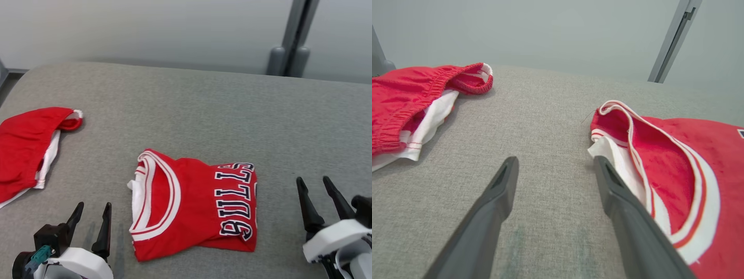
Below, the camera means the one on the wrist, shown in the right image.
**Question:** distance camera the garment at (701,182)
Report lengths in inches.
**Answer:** Somewhere near 5.7 inches.

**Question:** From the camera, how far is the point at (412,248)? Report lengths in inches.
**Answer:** Depth: 5.2 inches.

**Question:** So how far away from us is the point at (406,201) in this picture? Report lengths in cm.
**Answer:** Estimated at 15.5 centimeters.

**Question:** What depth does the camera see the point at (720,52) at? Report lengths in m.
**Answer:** Roughly 0.596 meters from the viewpoint.

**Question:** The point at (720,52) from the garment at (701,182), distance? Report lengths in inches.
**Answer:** Best guess: 27.4 inches.

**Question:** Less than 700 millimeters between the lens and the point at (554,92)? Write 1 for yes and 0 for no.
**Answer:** 1

